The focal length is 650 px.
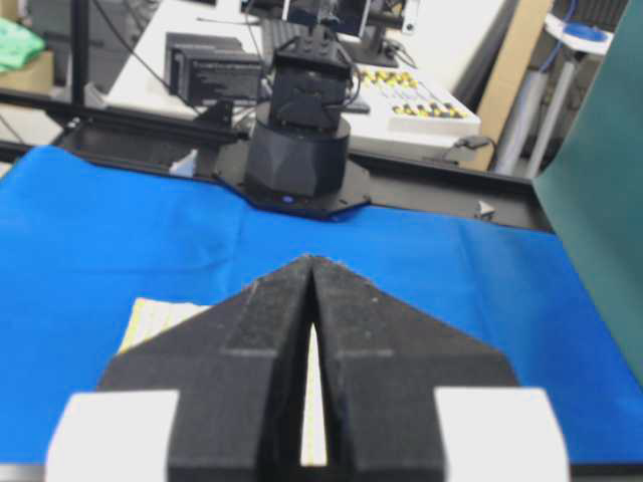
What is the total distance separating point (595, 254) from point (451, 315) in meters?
0.176

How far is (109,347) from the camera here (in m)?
0.537

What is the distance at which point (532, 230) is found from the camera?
850mm

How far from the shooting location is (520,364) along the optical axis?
0.605 meters

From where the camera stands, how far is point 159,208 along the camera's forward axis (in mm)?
745

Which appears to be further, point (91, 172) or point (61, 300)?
point (91, 172)

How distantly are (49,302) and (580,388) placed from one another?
0.479 meters

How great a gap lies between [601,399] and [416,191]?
1.352 ft

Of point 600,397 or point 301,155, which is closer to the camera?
point 600,397

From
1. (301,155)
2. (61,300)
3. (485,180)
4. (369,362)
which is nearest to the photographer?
(369,362)

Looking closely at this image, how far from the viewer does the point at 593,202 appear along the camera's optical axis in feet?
2.315

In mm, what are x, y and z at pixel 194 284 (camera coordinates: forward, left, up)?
(632, 119, -33)

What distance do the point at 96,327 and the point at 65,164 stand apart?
320 millimetres

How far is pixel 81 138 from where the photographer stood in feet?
2.912

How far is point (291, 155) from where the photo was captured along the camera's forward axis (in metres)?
0.754

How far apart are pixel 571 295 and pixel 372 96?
0.632 meters

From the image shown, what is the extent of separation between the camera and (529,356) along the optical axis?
61.6cm

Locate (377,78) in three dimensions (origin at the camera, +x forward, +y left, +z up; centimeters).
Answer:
(133.0, -12.2, 35.0)

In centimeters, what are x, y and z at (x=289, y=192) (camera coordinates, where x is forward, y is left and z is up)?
(78.5, 3.3, 7.0)

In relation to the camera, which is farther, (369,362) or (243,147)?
(243,147)

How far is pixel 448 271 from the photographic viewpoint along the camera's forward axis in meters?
0.727

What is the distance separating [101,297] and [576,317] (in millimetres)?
479

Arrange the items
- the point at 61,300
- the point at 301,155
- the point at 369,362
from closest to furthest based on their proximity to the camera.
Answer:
the point at 369,362 < the point at 61,300 < the point at 301,155
